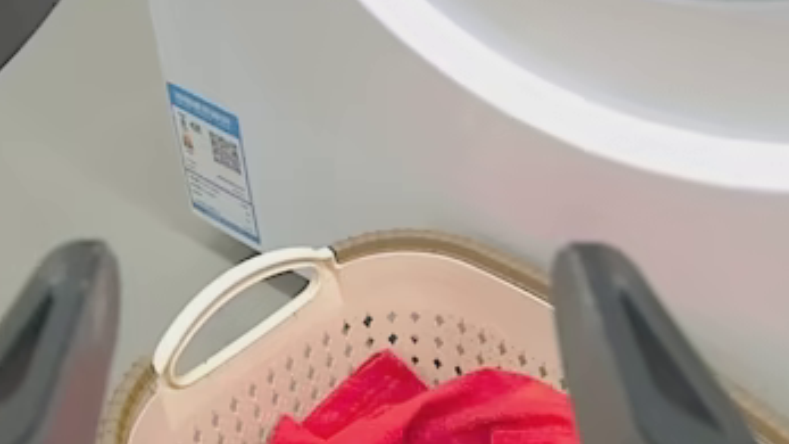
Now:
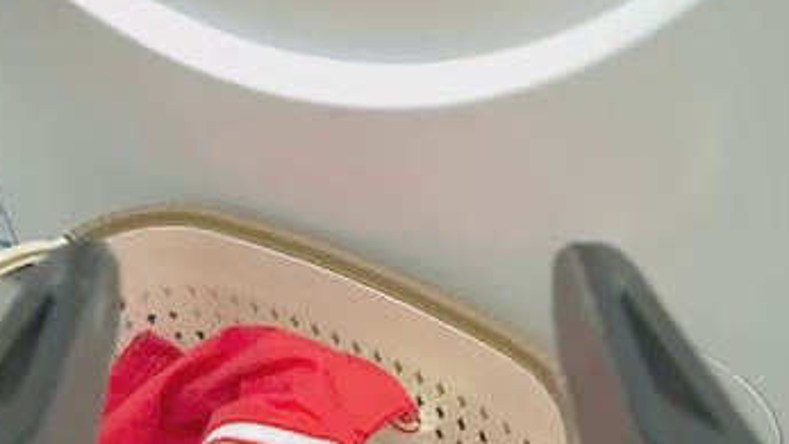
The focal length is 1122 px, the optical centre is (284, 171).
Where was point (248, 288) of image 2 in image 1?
[502, 329]
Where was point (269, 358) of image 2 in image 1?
[527, 410]
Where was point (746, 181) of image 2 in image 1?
out of view
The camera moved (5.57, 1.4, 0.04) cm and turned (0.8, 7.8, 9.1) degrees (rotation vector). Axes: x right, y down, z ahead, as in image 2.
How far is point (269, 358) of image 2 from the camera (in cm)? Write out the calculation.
Match in image 1: (527, 410)
Lens distortion: small
With the camera's turn undone = (527, 410) rotated by (-0.8, -7.8, -9.1) degrees = (407, 392)
Shift in x = 407 − 269 = 138 px
Pixels from centre = 407 − 284 = 123 px
Depth = (focal length × move right − pixels from centre × move ahead) ÷ shift = (1122 × 5.57 − 123 × 0.04) ÷ 138 = (6249.54 − 4.92) ÷ 138 = 6244.62 ÷ 138 = 45.3 cm
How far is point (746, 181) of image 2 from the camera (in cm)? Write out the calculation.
Match in image 1: out of view, so can't triangulate
Depth by eye ≈ 37.3 cm
